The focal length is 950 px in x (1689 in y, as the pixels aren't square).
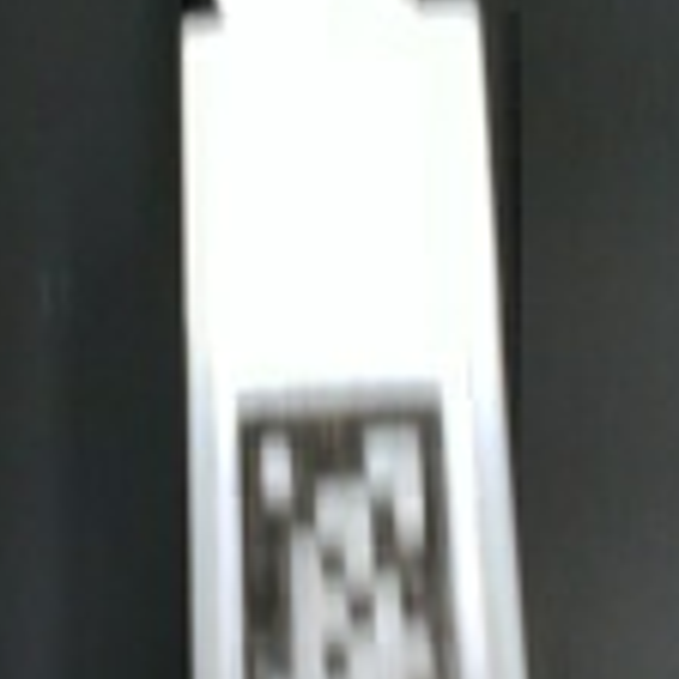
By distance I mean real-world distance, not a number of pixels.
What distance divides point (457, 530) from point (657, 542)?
45mm

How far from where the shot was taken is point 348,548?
87 millimetres

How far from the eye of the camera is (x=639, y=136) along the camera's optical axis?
131mm

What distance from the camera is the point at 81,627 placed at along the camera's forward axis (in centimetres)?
11.3

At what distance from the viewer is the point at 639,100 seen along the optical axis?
132 millimetres

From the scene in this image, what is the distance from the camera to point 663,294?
12.8cm

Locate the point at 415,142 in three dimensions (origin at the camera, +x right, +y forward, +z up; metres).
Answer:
(0.007, 0.094, 0.011)

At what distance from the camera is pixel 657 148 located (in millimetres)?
132

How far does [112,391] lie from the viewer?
119 mm

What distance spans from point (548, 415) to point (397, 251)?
0.039m

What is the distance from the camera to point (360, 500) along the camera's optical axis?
0.287ft

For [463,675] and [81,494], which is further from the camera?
[81,494]

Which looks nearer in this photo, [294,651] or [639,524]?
[294,651]

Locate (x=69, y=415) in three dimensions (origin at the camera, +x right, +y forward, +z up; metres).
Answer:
(-0.034, 0.118, -0.005)

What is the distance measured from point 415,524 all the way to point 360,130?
0.074 ft

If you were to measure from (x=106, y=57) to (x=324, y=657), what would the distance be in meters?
0.063

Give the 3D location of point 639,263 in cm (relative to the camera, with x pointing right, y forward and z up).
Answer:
(3.8, 12.8, 0.5)

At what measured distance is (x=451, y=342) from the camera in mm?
91

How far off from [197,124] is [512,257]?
50 millimetres

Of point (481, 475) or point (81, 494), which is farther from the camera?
point (81, 494)
